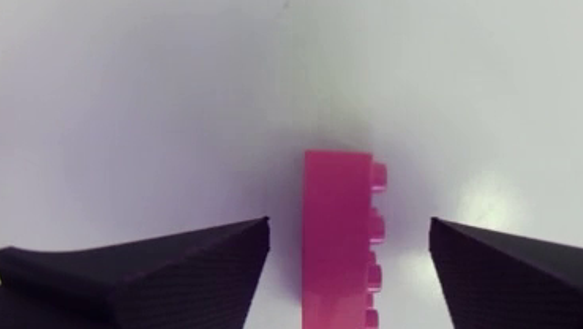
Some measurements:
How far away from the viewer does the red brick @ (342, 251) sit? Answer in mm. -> 99 millimeters
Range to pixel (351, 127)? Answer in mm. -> 128 millimeters
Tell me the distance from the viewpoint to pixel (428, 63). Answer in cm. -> 12.3 centimeters
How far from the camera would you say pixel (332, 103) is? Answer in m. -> 0.129 meters
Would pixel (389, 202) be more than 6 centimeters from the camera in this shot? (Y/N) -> Y
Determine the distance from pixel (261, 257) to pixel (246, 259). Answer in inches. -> 0.6 inches
